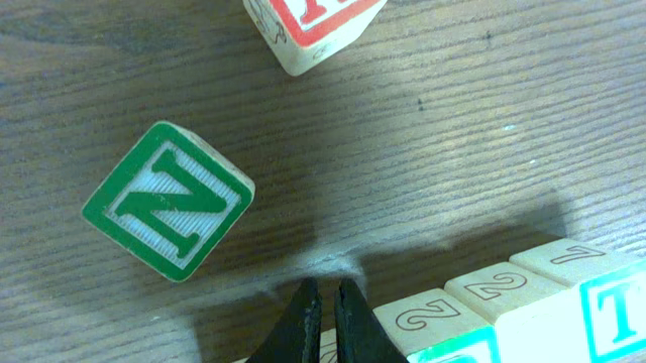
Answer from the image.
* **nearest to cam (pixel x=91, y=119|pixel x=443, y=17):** pixel x=91, y=119
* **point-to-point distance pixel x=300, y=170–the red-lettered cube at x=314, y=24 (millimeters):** 48
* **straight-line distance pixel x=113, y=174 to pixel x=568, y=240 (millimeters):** 160
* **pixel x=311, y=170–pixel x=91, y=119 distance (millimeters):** 70
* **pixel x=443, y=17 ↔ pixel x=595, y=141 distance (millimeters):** 84
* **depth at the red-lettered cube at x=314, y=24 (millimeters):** 81
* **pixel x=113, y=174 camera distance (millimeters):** 74
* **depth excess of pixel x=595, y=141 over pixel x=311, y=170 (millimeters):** 23
